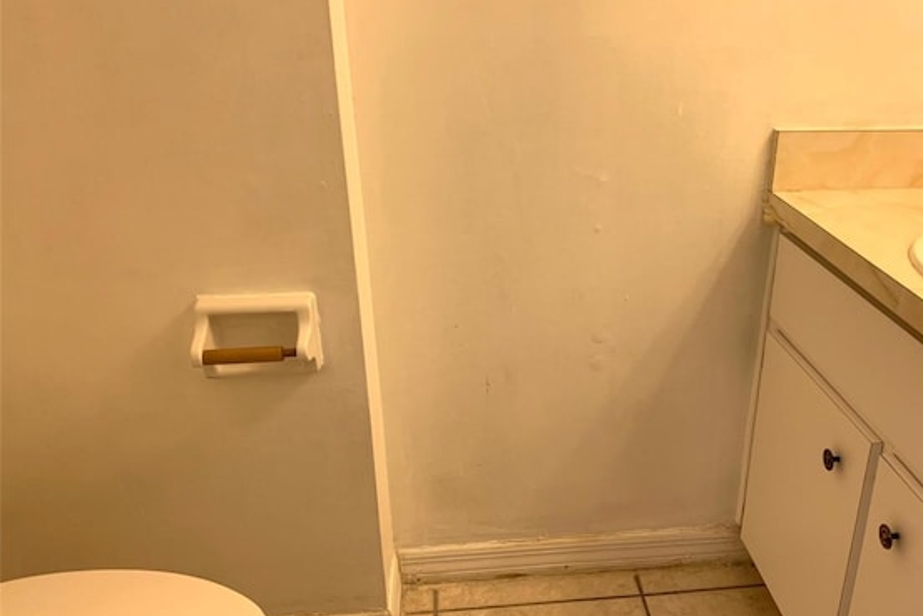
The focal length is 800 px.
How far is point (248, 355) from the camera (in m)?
1.272
